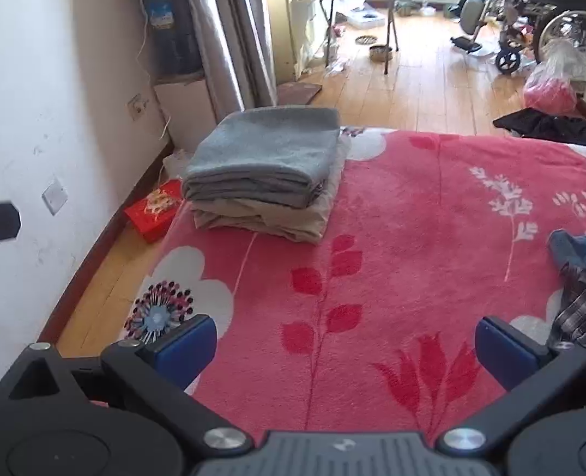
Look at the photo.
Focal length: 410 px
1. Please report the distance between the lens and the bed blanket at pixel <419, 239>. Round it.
The distance between the lens and the bed blanket at pixel <419, 239> is 60 centimeters.
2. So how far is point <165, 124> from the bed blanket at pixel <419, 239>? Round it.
Point <165, 124> and the bed blanket at pixel <419, 239> are 133 centimeters apart.
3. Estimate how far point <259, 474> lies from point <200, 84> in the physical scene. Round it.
The 3D distance between point <200, 84> and point <259, 474> comes to 156 centimeters.
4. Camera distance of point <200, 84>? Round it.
The camera is separated from point <200, 84> by 144 centimeters.
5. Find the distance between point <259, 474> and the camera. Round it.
The distance from the camera to point <259, 474> is 5 centimeters.
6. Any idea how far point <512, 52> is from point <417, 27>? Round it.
Point <417, 27> lies at a distance from point <512, 52> of about 84 centimeters.
